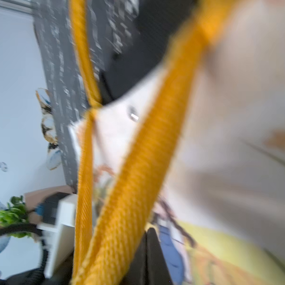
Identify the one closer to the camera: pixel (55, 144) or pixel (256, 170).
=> Pixel (256, 170).
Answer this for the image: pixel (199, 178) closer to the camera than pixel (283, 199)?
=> No.
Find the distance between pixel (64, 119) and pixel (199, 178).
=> ~16.9 in.
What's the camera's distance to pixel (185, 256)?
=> ~5.0 in.
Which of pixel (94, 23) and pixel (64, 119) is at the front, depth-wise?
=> Pixel (94, 23).
